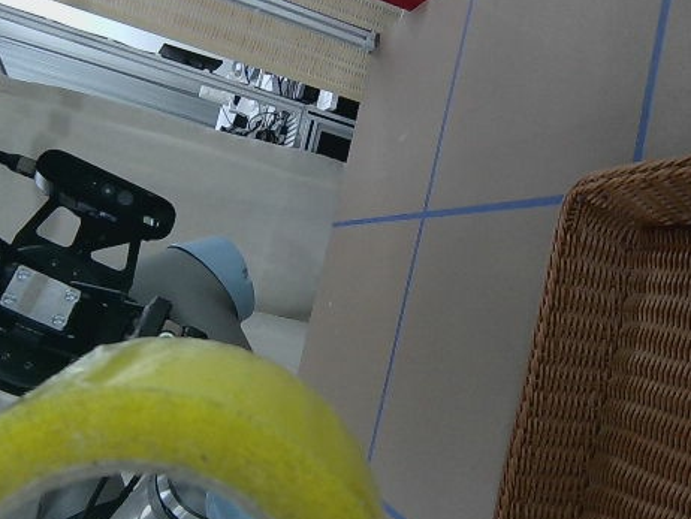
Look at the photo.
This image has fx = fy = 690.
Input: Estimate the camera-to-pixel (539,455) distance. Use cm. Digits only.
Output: 59.1
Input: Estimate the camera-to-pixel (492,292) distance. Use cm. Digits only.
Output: 80.5
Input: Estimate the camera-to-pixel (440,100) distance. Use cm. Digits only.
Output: 104.9
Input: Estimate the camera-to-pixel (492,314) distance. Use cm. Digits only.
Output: 79.5
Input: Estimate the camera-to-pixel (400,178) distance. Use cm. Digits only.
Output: 112.4
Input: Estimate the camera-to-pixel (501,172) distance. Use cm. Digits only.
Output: 84.5
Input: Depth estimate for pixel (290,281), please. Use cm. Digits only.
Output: 188.0
